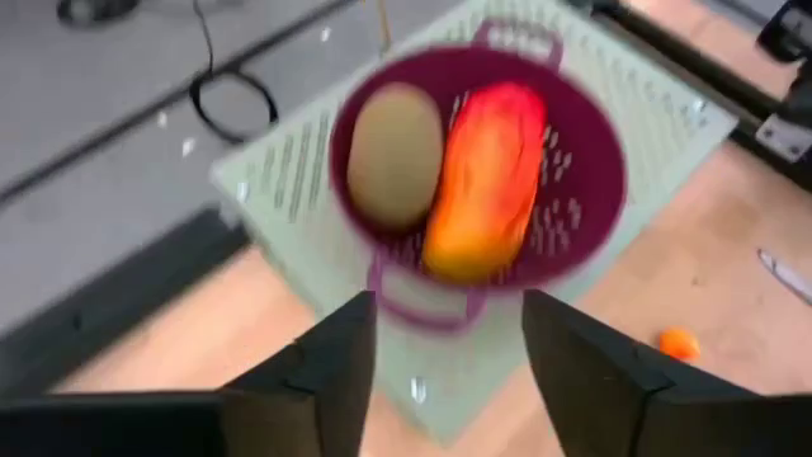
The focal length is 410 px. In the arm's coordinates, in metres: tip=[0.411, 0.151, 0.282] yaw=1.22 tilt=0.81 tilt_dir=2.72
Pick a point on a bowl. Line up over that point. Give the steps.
Bowl: pixel (595, 166)
Spot straight below the gripper: (410, 372)
Error right in the picture: about 0.096 m
Error up in the picture: about 0.099 m
Picture right, in the arm's axes = (cos(yaw), sin(yaw)) = (cos(1.22), sin(1.22)) = (0.344, 0.939)
Picture up, in the arm's axes = (-sin(yaw), cos(yaw)) = (-0.939, 0.344)
Move = error right * picture right + error up * picture up = 0.096 * (0.344, 0.939) + 0.099 * (-0.939, 0.344) = (-0.060, 0.124) m
New position = tip + move = (0.411, 0.151) + (-0.060, 0.124) = (0.351, 0.275) m
Distance to move = sqrt((-0.060)^2 + 0.124^2) = 0.138 m
Lined up before the move (within 0.02 m)? 0.138 >= 0.02, so no
